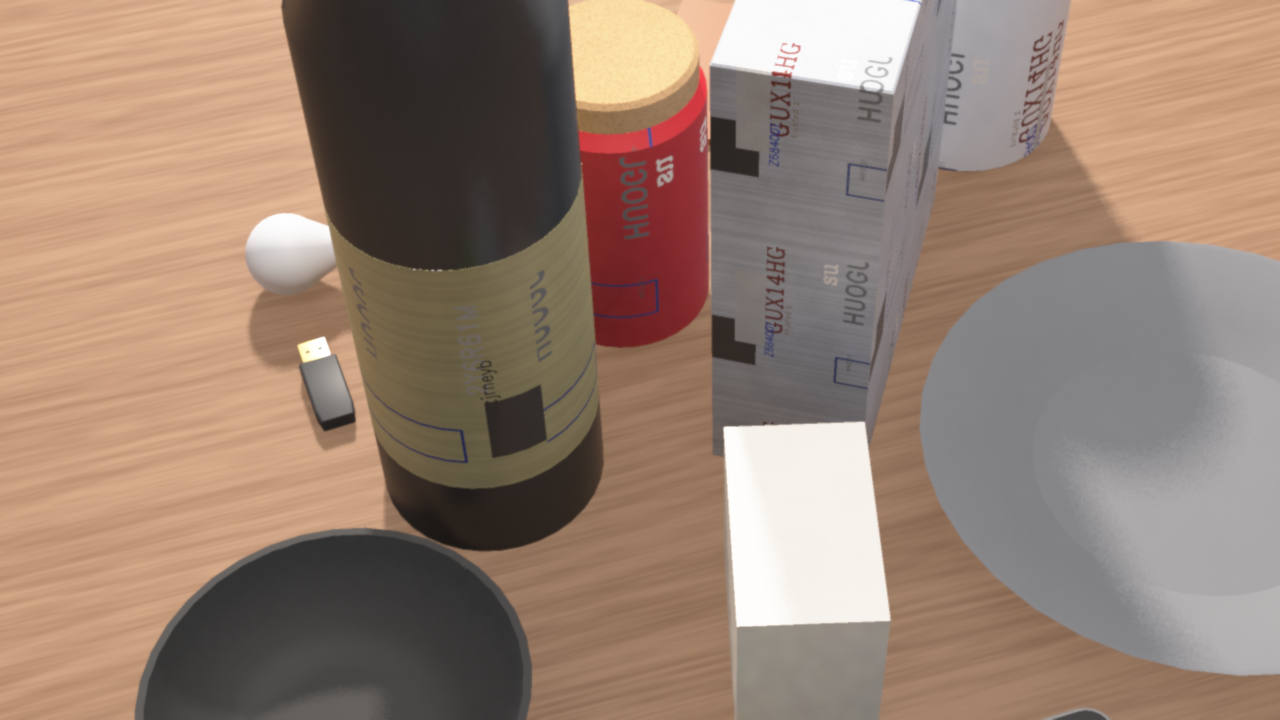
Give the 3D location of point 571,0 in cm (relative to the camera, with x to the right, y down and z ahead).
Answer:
(-3.5, -18.2, 94.5)

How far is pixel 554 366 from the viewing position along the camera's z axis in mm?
659

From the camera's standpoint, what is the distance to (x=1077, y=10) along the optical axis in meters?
0.926

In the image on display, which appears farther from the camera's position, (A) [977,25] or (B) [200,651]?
(A) [977,25]

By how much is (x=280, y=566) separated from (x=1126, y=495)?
0.323m

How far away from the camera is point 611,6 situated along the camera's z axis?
724 millimetres

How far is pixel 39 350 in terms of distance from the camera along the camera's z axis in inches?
31.41

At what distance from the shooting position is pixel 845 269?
2.127 ft

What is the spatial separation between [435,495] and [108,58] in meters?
0.356

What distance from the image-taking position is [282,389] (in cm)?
77.9

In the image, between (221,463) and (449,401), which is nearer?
(449,401)

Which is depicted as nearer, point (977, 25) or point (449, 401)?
point (449, 401)

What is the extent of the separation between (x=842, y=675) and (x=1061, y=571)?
0.367ft

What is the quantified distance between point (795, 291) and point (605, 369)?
5.45 inches

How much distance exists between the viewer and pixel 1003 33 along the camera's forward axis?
2.576 ft

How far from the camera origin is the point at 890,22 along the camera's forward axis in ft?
1.993

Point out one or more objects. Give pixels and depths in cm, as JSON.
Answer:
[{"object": "jar", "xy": [642, 168], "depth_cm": 70.6}, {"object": "block", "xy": [803, 573], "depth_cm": 61.6}]

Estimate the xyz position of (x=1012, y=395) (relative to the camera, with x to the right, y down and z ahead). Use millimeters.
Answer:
(150, 14, 751)
